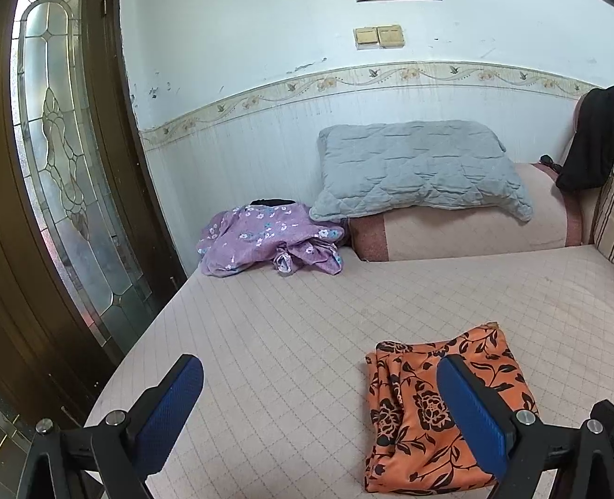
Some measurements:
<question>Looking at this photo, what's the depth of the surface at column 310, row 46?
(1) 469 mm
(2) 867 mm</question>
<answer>(2)</answer>
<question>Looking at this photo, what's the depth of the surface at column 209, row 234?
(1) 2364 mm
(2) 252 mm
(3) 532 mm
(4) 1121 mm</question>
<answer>(4)</answer>
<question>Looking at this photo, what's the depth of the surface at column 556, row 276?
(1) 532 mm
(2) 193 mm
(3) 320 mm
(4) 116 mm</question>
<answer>(1)</answer>
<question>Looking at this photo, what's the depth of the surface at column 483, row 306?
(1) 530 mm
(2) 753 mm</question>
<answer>(1)</answer>
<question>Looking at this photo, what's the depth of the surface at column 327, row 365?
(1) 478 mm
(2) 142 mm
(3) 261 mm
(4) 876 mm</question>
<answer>(1)</answer>
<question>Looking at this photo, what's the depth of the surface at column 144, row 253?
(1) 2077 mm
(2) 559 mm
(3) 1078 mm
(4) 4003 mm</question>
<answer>(3)</answer>
